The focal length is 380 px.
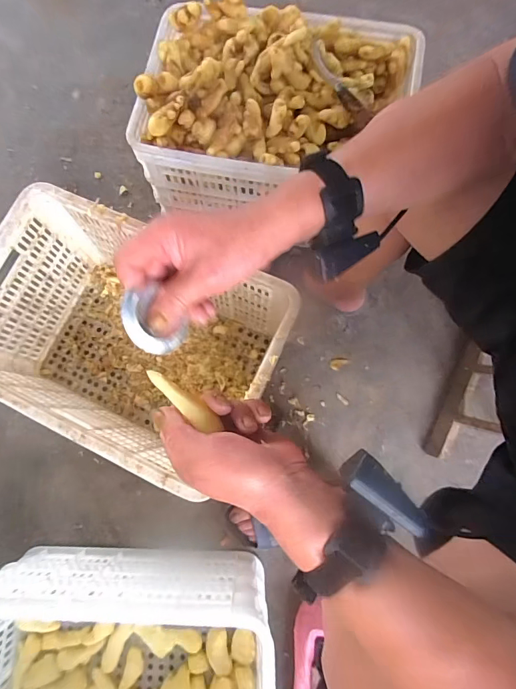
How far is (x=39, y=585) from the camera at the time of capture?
59.7 centimetres

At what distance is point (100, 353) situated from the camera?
832mm

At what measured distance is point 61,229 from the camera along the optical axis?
0.71 m

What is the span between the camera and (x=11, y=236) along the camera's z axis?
0.61 m

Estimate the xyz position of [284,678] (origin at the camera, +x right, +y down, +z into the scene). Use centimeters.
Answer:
(4.7, 62.3, 71.9)

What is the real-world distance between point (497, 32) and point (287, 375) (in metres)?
1.08

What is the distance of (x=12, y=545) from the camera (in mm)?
747

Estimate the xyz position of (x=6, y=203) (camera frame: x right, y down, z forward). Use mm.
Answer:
(-637, -358, 901)

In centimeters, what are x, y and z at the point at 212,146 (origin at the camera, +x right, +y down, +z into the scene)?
(-8.4, -35.3, 66.5)

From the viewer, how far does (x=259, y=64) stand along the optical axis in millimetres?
647

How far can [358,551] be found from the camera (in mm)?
283

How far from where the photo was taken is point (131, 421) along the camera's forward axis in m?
0.81

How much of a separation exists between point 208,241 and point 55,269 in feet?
1.94

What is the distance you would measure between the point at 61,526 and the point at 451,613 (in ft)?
2.48

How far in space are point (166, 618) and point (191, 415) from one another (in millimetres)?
391

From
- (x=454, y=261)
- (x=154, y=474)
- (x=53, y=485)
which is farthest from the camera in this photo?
(x=53, y=485)

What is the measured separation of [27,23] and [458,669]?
5.041 feet

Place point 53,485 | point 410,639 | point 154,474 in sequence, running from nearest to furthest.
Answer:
point 410,639 → point 154,474 → point 53,485

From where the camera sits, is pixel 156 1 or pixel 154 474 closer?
pixel 154 474

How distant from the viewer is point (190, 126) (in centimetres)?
67.0

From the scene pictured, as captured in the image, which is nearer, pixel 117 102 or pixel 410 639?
pixel 410 639

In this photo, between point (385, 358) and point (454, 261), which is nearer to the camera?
point (454, 261)

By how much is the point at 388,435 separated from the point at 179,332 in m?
0.64
